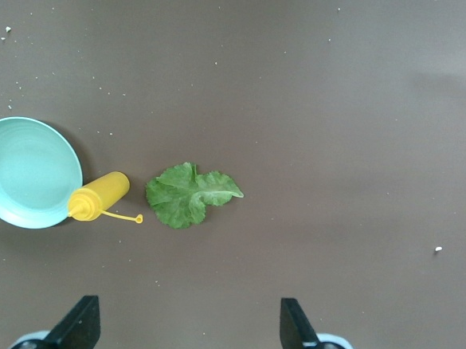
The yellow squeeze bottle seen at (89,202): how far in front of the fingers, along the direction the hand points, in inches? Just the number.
10.0
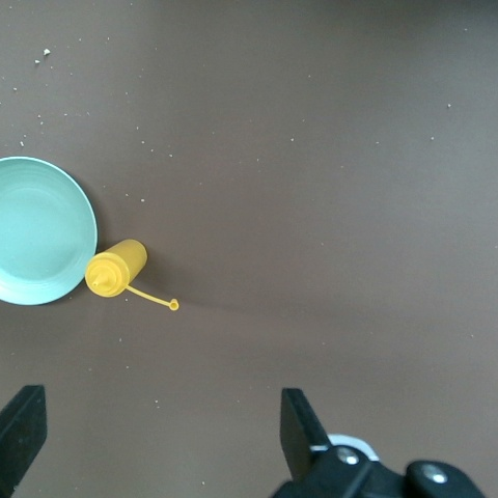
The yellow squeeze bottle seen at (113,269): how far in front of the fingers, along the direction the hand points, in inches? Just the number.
9.8
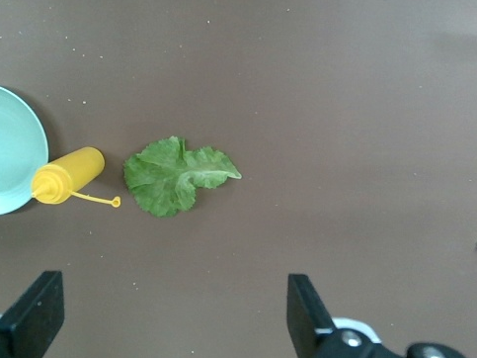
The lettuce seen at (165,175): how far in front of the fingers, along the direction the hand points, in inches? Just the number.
15.8
